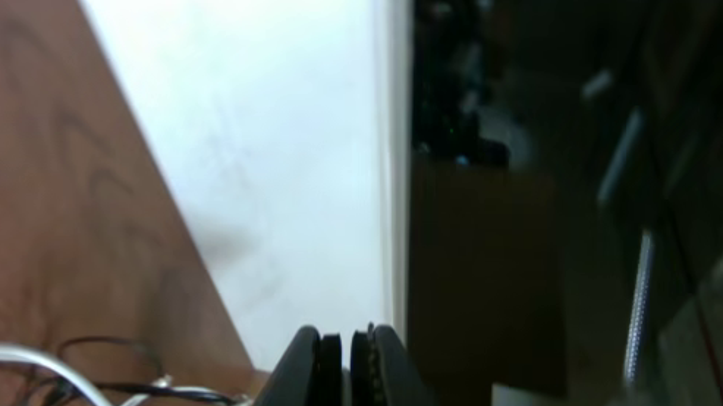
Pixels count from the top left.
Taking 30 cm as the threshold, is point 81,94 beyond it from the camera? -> Yes
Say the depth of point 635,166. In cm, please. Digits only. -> 325
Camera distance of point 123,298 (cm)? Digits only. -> 70
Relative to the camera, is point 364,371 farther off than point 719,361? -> No
